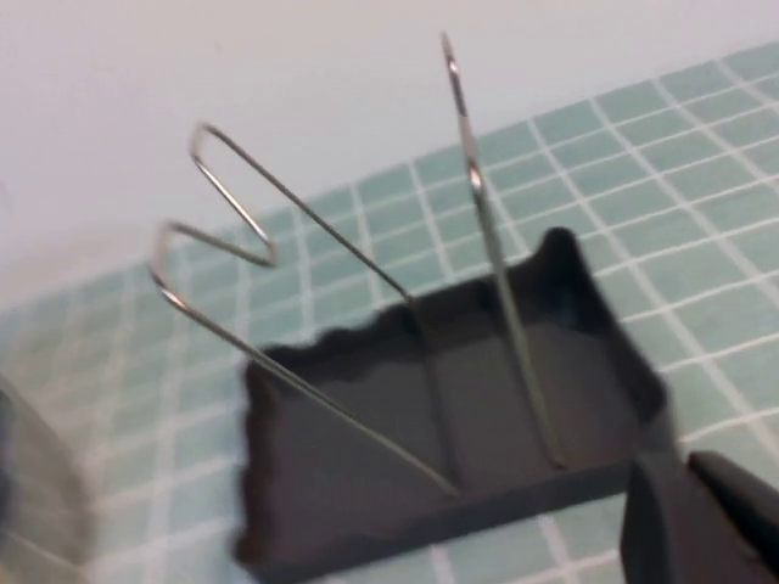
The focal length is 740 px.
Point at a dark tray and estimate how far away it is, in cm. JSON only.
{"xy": [334, 504], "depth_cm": 36.0}
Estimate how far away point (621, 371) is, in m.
0.359
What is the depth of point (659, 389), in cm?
32.1
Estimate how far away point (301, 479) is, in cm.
37.9
